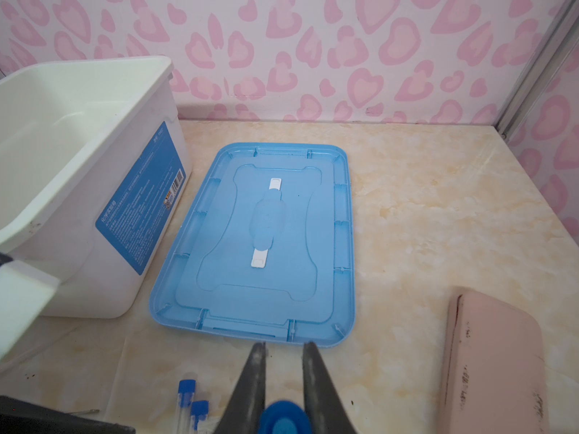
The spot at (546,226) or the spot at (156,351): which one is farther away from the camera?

The spot at (546,226).

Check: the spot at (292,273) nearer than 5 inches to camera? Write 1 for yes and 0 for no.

0

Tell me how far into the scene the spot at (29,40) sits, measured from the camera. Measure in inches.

21.1 inches.

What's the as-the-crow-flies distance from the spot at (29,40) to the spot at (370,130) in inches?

30.8 inches.

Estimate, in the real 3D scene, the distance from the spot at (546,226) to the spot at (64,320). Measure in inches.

25.5 inches.

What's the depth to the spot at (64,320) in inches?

11.5 inches.

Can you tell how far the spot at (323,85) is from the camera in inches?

20.8 inches.

